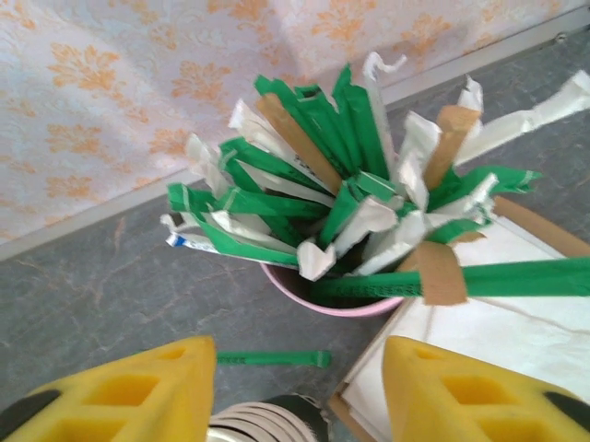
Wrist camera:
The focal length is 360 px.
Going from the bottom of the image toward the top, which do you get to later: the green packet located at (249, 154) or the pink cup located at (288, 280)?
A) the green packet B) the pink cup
A

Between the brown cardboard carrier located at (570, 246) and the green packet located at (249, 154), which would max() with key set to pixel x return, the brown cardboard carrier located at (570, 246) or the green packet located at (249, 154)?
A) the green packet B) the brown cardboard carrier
B

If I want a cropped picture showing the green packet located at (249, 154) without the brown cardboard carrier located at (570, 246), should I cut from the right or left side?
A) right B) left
A

